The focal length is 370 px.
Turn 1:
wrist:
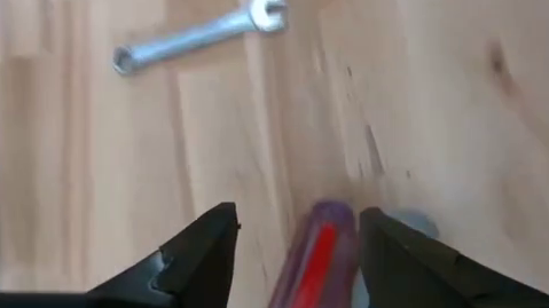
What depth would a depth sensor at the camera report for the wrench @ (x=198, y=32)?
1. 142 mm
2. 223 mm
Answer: 2
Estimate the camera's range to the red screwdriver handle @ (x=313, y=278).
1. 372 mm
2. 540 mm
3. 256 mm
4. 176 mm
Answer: 4
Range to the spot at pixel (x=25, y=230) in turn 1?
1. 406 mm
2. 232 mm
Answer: 2
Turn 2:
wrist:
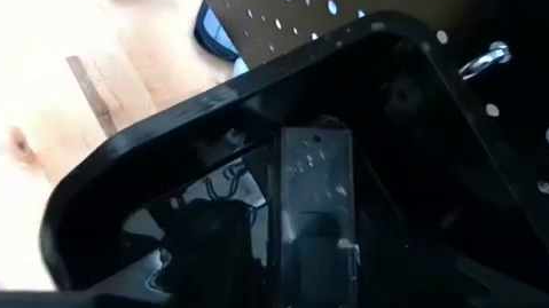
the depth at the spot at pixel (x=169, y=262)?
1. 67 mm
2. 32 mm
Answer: 1
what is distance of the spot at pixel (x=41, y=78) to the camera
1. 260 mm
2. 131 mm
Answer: 1
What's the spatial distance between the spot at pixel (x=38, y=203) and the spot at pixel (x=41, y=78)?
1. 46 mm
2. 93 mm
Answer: 2
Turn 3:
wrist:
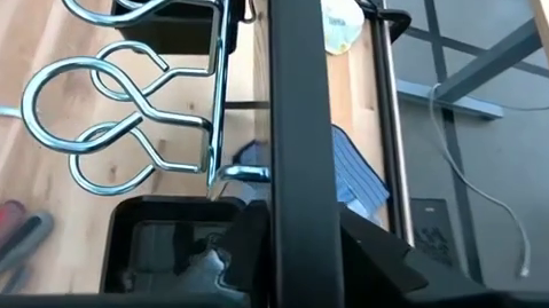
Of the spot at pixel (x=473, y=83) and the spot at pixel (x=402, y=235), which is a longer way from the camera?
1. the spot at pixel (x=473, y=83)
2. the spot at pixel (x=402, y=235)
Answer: 1
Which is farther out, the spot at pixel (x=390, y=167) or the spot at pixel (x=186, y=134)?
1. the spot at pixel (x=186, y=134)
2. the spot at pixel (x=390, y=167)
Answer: 2
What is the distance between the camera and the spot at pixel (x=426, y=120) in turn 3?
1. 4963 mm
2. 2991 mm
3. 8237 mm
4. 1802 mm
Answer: 4
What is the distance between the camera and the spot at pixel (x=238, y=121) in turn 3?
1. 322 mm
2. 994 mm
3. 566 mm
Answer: 3
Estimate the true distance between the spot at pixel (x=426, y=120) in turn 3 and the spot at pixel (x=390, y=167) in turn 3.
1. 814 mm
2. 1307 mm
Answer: 2
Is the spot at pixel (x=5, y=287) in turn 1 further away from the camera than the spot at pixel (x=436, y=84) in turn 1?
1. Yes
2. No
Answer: 1
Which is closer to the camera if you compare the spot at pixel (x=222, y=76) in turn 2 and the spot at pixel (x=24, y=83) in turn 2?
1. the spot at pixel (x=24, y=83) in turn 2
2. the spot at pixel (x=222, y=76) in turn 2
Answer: 1
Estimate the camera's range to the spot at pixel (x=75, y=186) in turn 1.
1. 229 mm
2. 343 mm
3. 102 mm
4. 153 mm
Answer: 1
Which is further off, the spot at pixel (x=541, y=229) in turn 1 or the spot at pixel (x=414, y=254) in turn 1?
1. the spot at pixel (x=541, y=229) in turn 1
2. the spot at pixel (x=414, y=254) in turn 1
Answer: 1
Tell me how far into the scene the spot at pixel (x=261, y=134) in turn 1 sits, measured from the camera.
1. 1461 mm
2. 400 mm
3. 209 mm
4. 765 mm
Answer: 3
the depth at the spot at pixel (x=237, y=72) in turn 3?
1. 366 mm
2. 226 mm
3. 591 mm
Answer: 3
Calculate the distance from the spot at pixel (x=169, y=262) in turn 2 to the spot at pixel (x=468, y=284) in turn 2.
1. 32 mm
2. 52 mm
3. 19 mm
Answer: 2
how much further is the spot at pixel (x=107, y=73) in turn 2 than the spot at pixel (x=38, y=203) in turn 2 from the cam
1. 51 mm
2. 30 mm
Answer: 1
